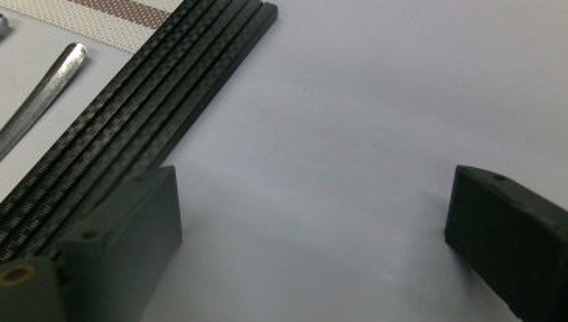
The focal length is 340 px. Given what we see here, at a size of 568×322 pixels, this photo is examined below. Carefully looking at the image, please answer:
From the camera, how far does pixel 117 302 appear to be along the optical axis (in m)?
0.06

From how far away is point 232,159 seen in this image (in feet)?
0.37

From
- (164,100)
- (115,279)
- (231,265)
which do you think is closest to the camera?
(115,279)

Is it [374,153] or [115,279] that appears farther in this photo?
[374,153]

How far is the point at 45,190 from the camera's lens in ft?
0.34

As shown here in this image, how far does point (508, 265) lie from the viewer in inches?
2.74

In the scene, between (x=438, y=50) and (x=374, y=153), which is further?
(x=438, y=50)

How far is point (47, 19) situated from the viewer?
0.14 meters

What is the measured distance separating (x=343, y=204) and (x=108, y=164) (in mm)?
75

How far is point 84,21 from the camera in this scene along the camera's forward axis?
14.3 centimetres

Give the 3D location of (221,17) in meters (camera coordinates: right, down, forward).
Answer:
(-0.025, -0.058, 0.136)

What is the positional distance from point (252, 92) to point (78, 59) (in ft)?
0.22

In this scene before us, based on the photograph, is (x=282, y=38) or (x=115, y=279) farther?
(x=282, y=38)

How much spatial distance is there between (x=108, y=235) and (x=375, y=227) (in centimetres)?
7.2

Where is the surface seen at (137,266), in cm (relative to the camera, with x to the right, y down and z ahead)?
(-3.0, 2.2, 6.9)

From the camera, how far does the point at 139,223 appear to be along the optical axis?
0.228ft

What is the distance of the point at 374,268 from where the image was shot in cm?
9.5

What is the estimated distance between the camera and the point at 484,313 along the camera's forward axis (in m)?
0.09

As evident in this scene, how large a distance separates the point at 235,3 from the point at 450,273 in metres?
0.12

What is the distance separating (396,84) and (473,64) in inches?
1.30

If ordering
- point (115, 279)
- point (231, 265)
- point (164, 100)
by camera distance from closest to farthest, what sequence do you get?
point (115, 279) → point (231, 265) → point (164, 100)

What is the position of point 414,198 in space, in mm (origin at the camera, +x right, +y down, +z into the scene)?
(41, 12, 105)

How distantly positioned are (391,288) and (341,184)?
0.109 feet
